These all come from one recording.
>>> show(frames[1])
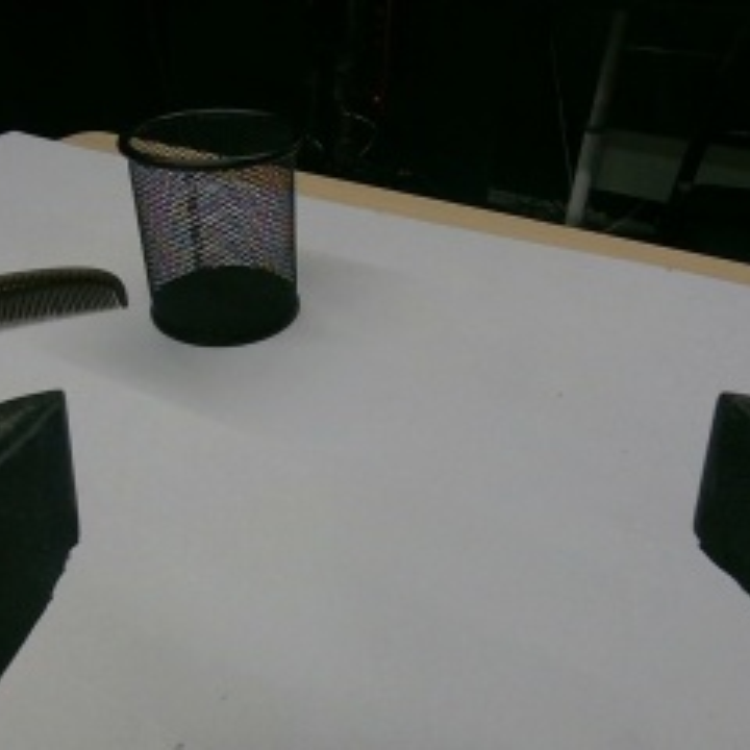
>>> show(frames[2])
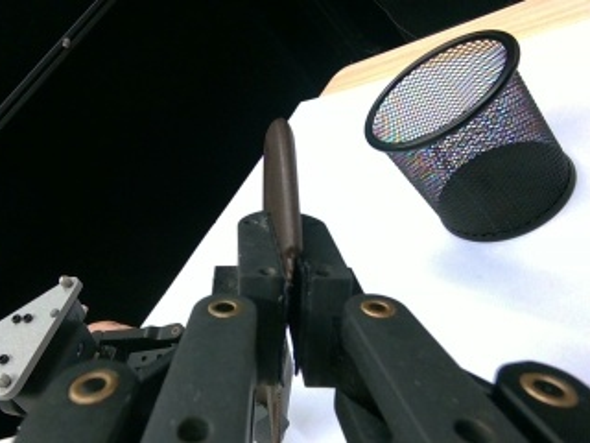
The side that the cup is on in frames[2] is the right.
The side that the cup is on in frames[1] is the left.
